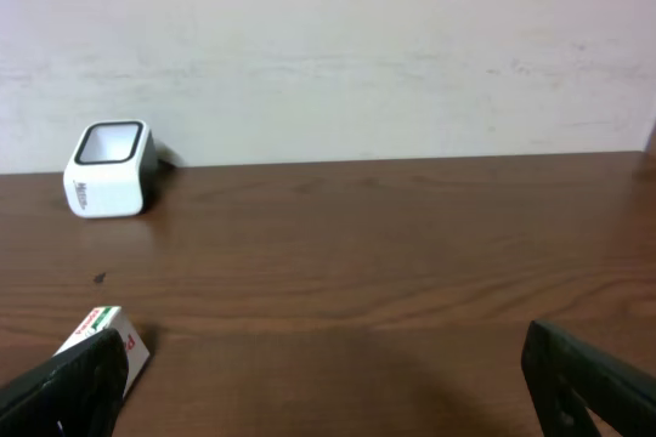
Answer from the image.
Q1. Project the fingertip-to-small white box-shaped scanner vector onto the approach axis: how long is it? Report lengths in inches. Just the number.
A1. 14.5

Q2. Tell me whether the box at (106, 316) sits left of the fingers. Answer yes or no.
A2. yes

Q3. In this wrist-cam shot, is the small white box-shaped scanner on the left or the right side of the fingers?
A3. left

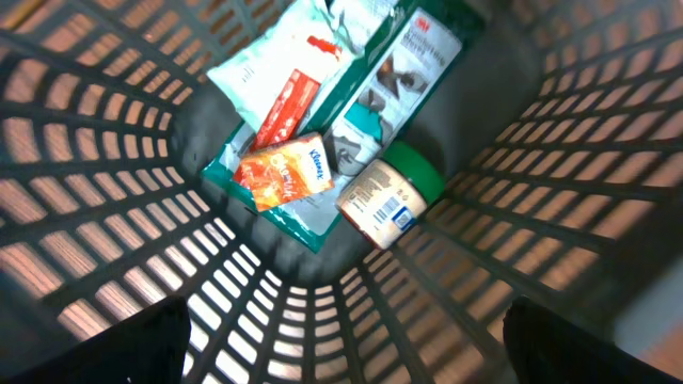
Q4. Project the fingertip-to-barcode at (385, 211) vector onto the approach axis: how long is it? Report lengths in inches. Just the number.
A4. 7.3

Q5. Tell me whether the barcode at (385, 211) sits left of the fingers. Answer yes or no.
A5. no

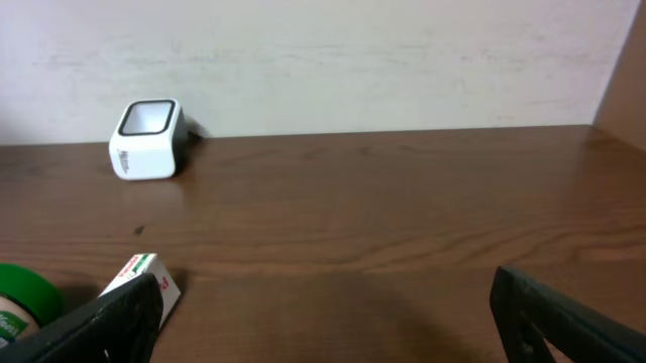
Q6. Project the fingertip-to-small white box-shaped scanner vector onto the approach axis: how long is it? Report lengths in inches. Just the number.
A6. 14.5

Q7. Tell me whether the small white box-shaped scanner sits left of the fingers. Answer yes or no.
A7. yes

